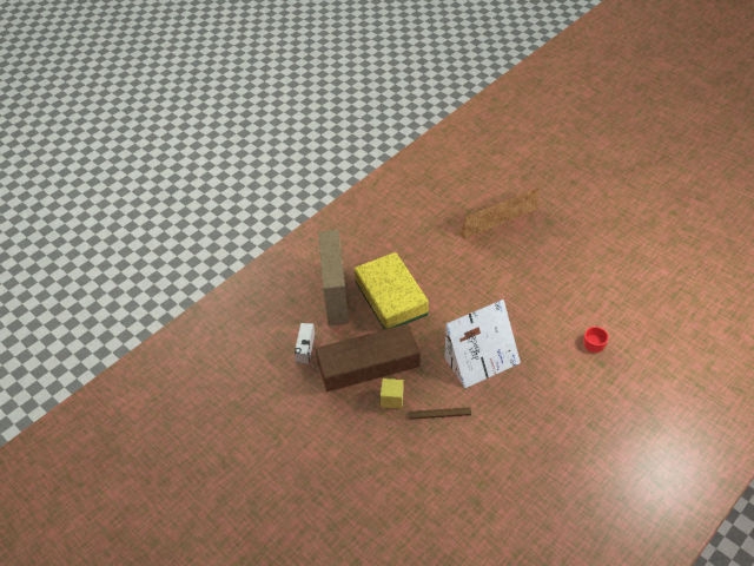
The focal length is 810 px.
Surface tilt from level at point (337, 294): 90°
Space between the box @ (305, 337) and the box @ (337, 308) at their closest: 0.02 metres
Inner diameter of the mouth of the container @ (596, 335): 0.03 metres
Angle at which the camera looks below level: 50°
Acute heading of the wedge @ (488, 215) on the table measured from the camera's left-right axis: 27°
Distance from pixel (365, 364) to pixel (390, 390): 0.05 metres
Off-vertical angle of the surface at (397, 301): 90°
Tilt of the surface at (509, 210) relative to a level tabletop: 90°
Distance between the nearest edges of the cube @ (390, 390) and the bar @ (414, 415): 0.01 metres
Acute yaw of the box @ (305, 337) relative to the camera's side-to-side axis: 84°
